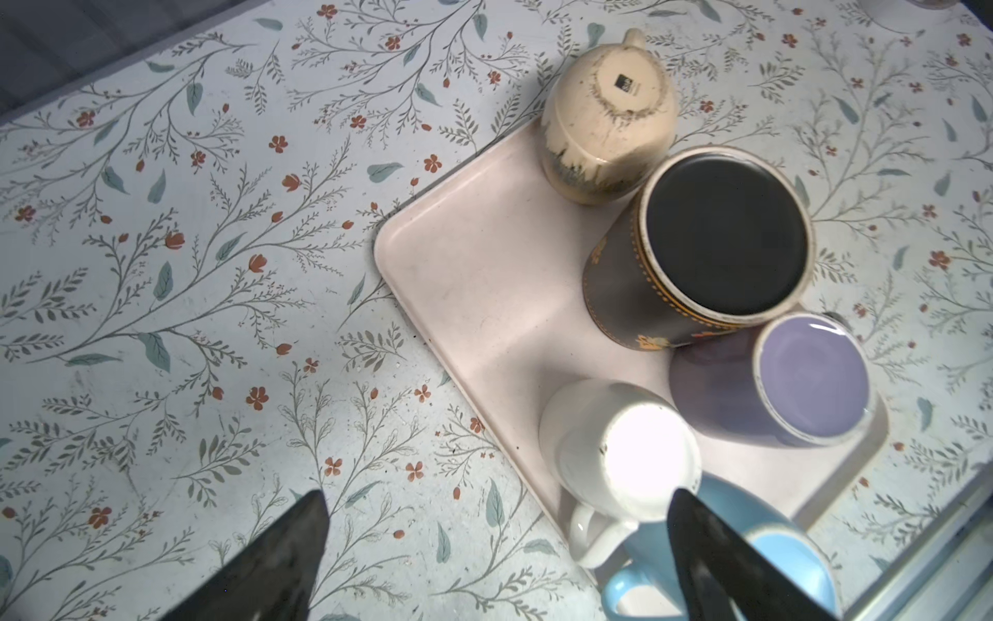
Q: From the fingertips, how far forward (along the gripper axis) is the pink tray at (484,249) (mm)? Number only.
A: 234
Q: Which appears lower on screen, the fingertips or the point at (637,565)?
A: the point at (637,565)
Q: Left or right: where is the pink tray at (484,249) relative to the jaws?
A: left
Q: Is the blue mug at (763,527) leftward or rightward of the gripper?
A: right
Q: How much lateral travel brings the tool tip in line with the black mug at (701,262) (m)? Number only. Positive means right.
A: +0.114
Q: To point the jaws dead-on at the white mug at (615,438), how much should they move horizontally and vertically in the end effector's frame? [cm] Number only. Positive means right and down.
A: +6.2, +4.8
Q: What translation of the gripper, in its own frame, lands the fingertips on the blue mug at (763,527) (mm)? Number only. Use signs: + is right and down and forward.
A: +135, +82, +47
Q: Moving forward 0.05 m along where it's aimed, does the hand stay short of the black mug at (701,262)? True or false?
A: true
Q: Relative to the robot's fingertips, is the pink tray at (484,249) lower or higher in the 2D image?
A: higher
